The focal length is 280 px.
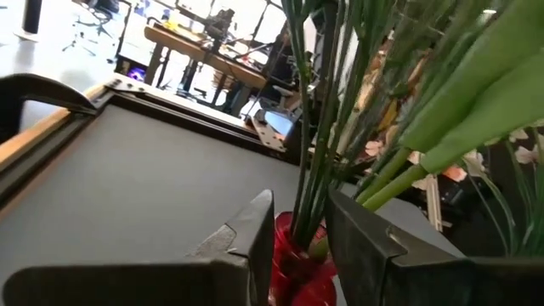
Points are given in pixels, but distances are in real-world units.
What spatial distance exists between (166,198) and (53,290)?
29.0 centimetres

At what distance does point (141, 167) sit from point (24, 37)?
11.331 ft

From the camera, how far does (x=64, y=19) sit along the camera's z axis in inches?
124.27

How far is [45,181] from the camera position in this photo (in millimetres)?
251

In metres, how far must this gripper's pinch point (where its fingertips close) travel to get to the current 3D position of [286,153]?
0.475

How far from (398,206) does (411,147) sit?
0.625m

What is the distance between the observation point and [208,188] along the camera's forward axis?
366mm

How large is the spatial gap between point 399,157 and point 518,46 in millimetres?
48

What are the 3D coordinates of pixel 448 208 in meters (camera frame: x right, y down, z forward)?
(0.511, 0.156, 0.803)

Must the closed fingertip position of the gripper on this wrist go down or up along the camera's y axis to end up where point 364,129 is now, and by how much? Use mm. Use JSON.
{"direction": "up", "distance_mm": 30}

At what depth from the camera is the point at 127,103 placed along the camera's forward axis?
0.460 m

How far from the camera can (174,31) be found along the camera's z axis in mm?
1708

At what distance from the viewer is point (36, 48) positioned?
2621mm

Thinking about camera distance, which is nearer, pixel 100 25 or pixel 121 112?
pixel 121 112

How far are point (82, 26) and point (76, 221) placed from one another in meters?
4.037

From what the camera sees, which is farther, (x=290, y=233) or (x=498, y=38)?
(x=290, y=233)

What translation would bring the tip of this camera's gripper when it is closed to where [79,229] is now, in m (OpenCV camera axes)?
(-0.170, 0.042, 0.114)

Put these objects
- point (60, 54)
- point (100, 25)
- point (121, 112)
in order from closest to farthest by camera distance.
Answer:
1. point (121, 112)
2. point (60, 54)
3. point (100, 25)

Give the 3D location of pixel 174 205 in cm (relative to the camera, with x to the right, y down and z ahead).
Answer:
(-11.1, 5.5, 30.5)

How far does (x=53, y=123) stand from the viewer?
0.995 ft

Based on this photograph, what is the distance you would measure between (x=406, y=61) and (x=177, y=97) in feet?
1.937

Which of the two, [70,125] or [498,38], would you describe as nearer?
[498,38]

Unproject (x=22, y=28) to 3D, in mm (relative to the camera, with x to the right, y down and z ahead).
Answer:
(-2559, -1290, 2769)

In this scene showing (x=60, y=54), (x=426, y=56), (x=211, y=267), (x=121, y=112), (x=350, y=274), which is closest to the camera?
(x=211, y=267)

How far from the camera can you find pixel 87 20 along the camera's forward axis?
3.241 metres

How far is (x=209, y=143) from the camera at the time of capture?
49.5 centimetres

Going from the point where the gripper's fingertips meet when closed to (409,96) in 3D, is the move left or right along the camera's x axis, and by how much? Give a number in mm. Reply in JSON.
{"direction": "right", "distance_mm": 41}
